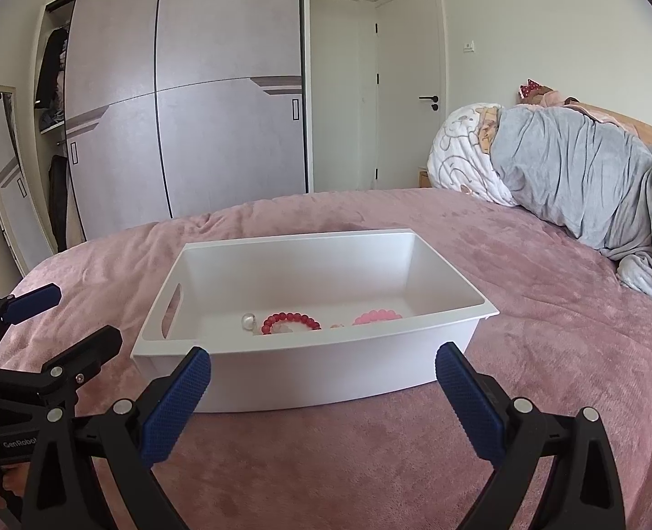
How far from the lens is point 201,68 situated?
1226mm

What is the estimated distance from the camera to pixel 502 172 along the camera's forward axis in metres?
0.75

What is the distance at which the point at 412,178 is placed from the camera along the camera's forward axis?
2206mm

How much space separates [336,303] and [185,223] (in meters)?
0.41

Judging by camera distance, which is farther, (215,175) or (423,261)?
(215,175)

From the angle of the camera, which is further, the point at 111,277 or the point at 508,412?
the point at 111,277

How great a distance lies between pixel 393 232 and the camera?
35.0cm

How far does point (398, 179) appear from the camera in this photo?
93.64 inches

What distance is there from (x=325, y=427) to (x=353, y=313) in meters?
0.17

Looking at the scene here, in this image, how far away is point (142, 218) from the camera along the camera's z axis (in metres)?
1.48

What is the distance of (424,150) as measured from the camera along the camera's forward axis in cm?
197.2

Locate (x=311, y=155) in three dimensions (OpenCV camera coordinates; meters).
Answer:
(-0.099, -0.737, 1.780)

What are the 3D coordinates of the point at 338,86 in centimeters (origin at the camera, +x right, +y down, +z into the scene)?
(11.5, -159.6, 213.6)

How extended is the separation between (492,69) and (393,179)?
55.35 inches

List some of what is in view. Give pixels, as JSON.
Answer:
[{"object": "red bracelet", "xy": [290, 322]}, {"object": "leaning mirror", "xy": [6, 169]}]

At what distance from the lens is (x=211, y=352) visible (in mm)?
165

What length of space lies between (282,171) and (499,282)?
1.58 metres

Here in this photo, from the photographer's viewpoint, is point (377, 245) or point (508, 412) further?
point (377, 245)
